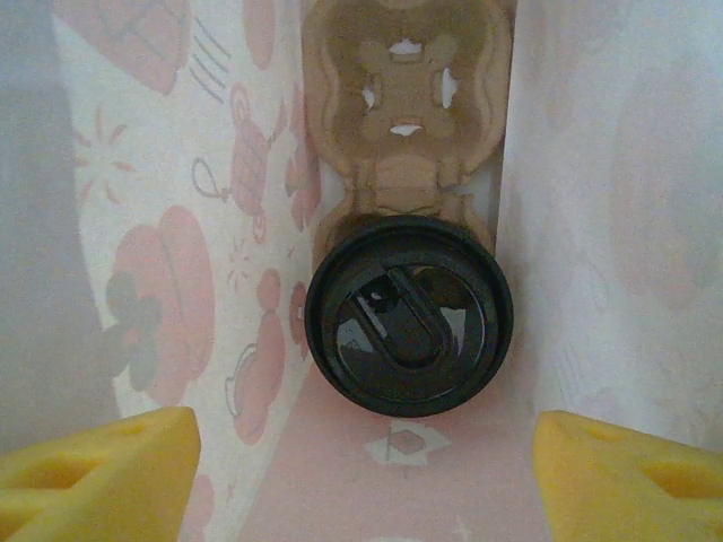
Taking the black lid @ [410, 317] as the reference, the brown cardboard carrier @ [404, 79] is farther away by 9.6cm.
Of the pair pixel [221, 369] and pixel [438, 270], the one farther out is pixel [438, 270].
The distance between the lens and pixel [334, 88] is 23.8cm.
